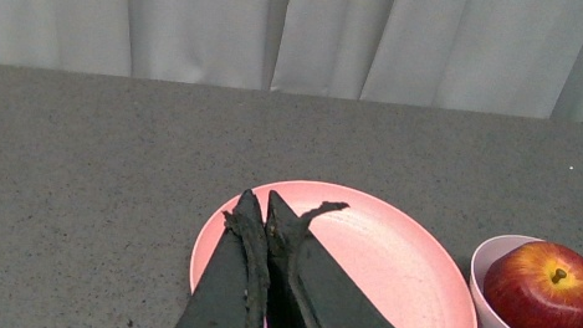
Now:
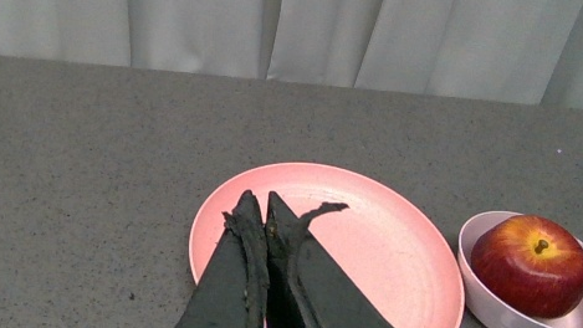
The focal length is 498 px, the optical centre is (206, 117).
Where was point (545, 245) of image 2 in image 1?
[562, 275]
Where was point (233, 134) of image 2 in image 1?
[235, 149]
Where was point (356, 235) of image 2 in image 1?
[363, 257]
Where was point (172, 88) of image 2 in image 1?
[173, 100]
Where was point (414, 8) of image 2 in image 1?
[422, 19]
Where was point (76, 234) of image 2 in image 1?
[73, 255]
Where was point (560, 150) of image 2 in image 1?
[572, 168]
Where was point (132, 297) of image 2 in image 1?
[130, 324]
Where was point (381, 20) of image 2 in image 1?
[388, 32]
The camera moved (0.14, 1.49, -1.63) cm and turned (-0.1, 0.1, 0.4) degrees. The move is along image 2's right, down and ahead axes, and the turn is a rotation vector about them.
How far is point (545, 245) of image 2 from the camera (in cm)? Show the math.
Same point in image 1: (562, 275)
Lens distortion: small
Corrected for the turn = (562, 275) rotated by (0.1, -0.1, -0.4) degrees = (562, 271)
Disparity in y = 271 − 245 = 26 px
Pixels from centre = 271 − 117 = 154 px
Depth = (focal length × move down − pixels from centre × move ahead) / disparity = (498 × 1.49 − 154 × (-1.63)) / 26 = (742.02 − (-251.02)) / 26 = 993.04 / 26 = 38.2 cm
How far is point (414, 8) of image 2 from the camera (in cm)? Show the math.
Same point in image 1: (422, 19)
Lens distortion: small
Corrected for the turn = (422, 19) rotated by (0.1, -0.1, -0.4) degrees = (420, 17)
Disparity in y = 17 − 8 = 9 px, too small to triangulate
Estimated depth ≈ 64.2 cm
